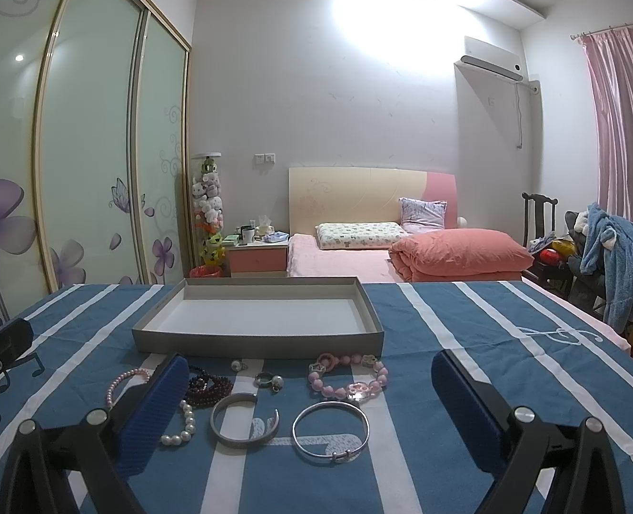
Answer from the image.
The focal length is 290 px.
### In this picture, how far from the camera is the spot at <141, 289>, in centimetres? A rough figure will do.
55 centimetres.

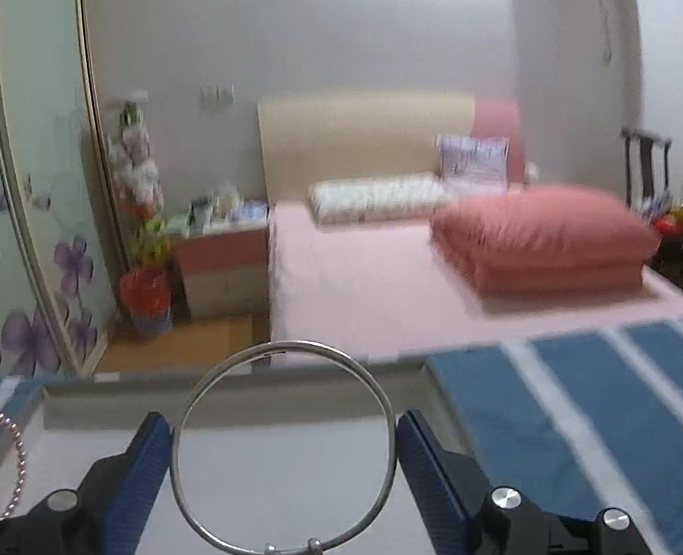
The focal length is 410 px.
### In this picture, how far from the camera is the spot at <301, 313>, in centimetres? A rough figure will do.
110 centimetres.

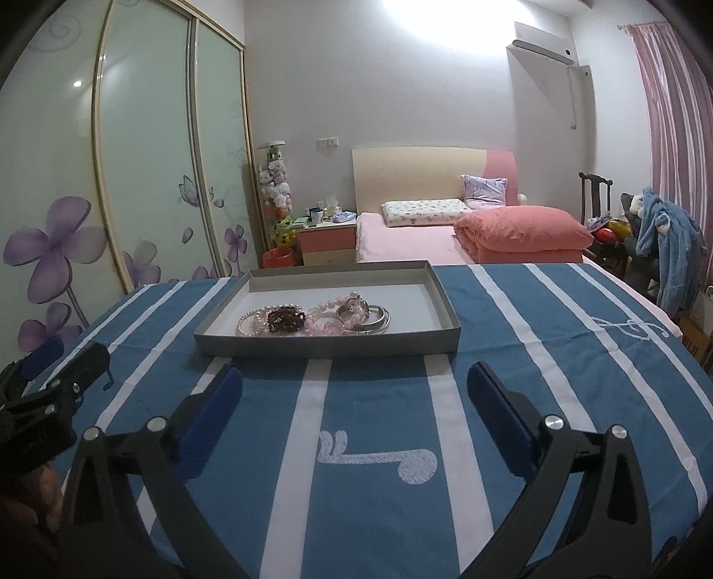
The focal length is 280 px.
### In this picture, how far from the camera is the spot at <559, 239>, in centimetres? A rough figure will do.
105 centimetres.

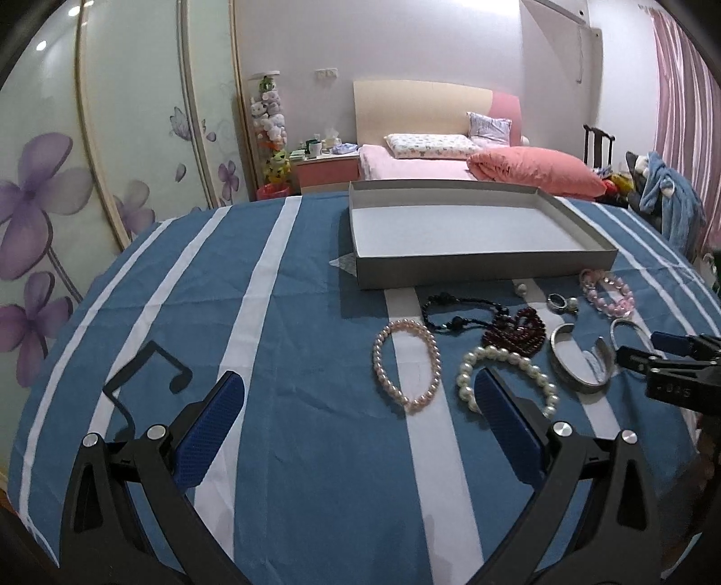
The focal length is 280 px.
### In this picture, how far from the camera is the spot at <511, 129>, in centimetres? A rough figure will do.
187 centimetres.

